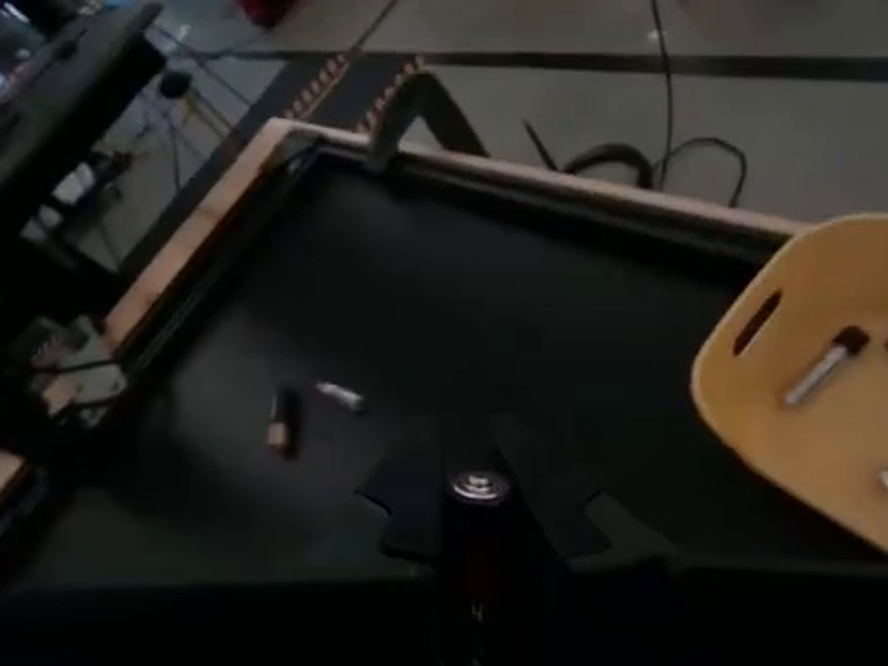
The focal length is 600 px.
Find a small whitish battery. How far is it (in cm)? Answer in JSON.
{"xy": [850, 341], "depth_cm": 25.4}
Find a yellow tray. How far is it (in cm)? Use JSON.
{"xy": [883, 274], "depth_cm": 23.6}
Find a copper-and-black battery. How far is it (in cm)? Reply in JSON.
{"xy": [472, 542], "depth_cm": 8.5}
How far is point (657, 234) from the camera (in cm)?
32.2
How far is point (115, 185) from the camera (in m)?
3.650
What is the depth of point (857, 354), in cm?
25.3
